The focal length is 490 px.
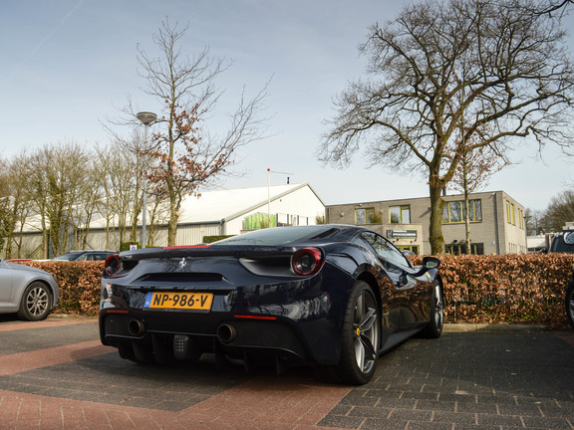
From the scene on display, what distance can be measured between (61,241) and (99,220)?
3718mm

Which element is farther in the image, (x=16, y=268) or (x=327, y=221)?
(x=327, y=221)

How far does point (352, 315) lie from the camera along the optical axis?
11.5ft

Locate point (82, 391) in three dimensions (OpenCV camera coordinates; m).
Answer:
(-1.53, 1.33, 3.65)

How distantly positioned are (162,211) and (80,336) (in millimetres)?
29559

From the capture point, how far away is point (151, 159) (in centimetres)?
1912

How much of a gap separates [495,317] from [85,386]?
5.64 m

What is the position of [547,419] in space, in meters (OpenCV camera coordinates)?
(1.53, 1.20, 2.89)

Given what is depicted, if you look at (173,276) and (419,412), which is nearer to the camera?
(419,412)

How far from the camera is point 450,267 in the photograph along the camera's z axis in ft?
23.8

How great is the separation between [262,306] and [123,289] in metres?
1.24

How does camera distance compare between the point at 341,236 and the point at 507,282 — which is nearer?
the point at 341,236

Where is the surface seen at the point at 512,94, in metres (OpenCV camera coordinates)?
(9.10, -4.88, 19.85)

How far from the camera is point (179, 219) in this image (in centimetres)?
3890

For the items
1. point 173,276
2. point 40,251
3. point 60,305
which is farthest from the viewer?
point 40,251

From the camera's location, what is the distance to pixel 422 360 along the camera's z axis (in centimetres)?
472

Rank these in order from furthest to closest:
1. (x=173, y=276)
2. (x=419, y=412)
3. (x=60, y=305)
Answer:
(x=60, y=305)
(x=173, y=276)
(x=419, y=412)

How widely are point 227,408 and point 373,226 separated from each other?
40420mm

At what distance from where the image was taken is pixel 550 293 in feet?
22.7

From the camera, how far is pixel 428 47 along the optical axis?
20183 mm

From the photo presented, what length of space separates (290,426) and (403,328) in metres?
2.19

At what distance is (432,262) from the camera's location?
5775 mm

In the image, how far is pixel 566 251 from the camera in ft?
39.2
